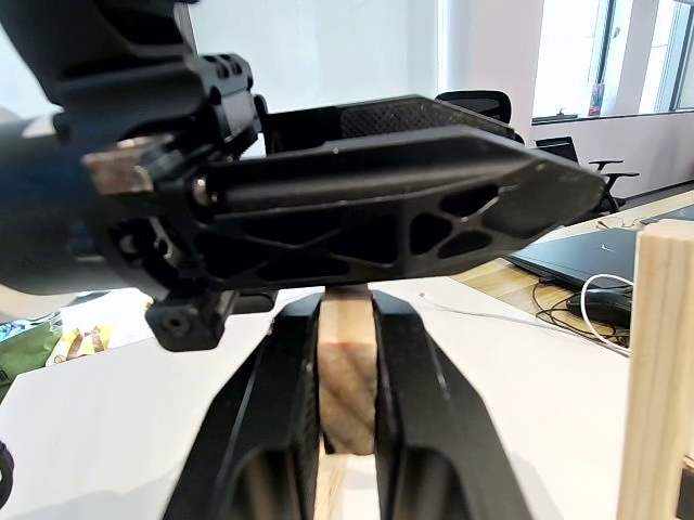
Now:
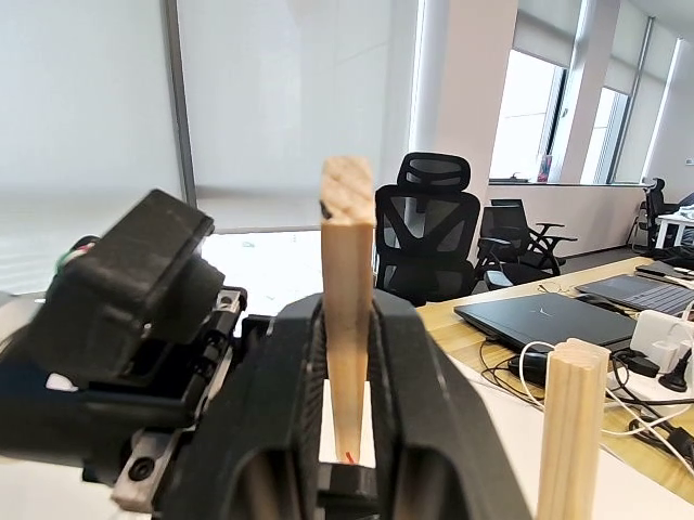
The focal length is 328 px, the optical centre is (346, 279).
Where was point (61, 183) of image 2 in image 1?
hidden
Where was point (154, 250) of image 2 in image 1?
on the gripper
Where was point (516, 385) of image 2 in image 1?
[577, 324]
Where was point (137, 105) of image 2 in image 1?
hidden
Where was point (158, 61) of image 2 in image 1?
hidden
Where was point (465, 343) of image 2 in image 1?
[515, 287]
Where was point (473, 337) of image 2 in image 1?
[524, 280]
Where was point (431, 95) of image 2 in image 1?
[460, 25]
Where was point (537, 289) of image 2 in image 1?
[596, 226]
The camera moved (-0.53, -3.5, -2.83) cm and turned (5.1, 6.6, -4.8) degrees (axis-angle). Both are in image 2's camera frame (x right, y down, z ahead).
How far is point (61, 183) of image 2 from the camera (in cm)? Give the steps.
Match in image 1: hidden, so can't triangulate
Estimated depth ≈ 117.3 cm
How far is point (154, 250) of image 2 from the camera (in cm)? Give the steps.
Match in image 1: it moves with the camera, so can't triangulate
Estimated depth ≈ 6.7 cm
